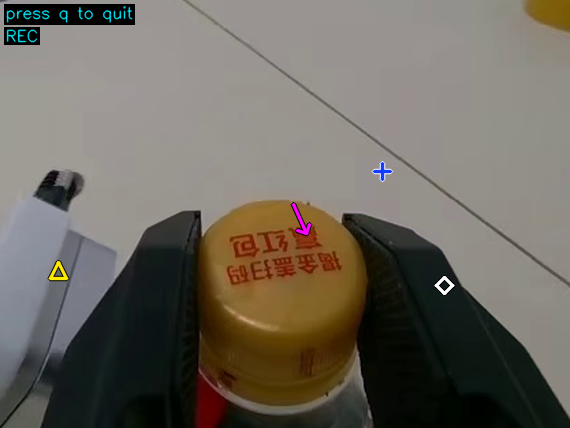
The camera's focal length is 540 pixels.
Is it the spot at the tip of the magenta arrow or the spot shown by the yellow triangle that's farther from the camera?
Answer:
The spot shown by the yellow triangle.
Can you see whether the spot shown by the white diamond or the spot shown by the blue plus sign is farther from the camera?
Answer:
The spot shown by the blue plus sign.
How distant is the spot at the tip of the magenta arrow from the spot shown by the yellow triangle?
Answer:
5.6 cm.
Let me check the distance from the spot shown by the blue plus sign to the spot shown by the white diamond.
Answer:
27.2 cm.
